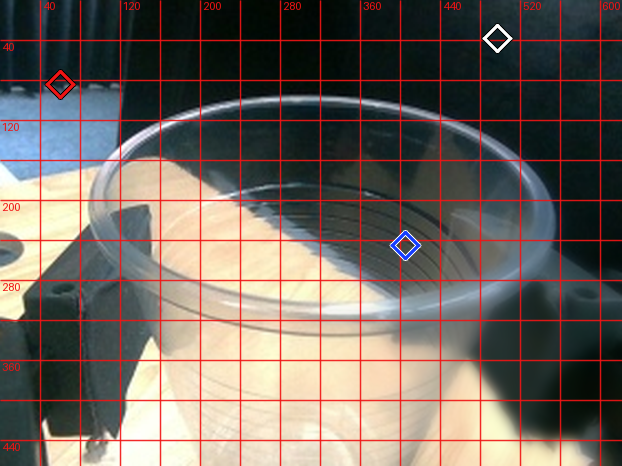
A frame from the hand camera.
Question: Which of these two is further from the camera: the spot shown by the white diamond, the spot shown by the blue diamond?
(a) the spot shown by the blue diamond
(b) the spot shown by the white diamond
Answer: (b)

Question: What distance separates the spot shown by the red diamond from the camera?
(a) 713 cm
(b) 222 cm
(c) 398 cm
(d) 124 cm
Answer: (b)

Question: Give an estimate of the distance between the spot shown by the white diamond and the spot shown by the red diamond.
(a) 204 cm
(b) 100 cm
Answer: (a)

